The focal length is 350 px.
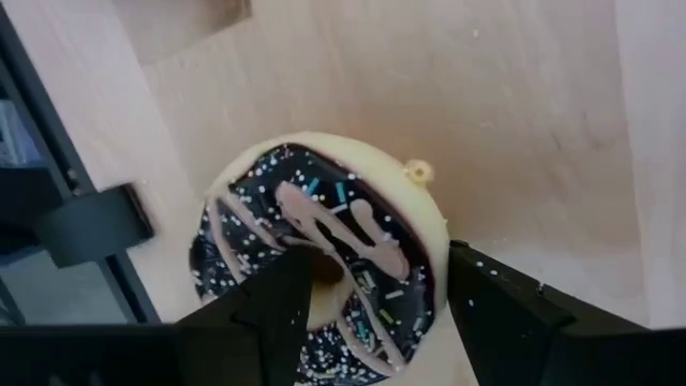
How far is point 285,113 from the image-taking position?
0.393 ft

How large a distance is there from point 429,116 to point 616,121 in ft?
0.175

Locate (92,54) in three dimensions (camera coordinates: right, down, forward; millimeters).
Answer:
(-96, -53, 129)

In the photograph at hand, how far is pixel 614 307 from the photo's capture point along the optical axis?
11.6cm

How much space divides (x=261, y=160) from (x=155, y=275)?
0.340ft

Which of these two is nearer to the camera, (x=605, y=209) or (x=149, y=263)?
(x=605, y=209)

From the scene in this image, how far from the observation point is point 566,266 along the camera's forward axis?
0.378 ft

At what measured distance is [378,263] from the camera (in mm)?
91

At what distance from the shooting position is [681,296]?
11.0 cm

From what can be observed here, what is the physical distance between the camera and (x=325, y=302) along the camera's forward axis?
0.104 m

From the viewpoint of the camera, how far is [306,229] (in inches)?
3.66

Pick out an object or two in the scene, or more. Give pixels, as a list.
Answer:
- chocolate sprinkled donut (321, 257)

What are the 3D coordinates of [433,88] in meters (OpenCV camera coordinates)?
(0.027, -0.033, 0.106)

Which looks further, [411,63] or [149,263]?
[149,263]

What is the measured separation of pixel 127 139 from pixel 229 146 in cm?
4.6

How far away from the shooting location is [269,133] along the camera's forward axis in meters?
0.123

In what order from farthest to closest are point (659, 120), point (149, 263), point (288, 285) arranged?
1. point (149, 263)
2. point (659, 120)
3. point (288, 285)

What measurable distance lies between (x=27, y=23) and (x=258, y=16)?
9.5 cm
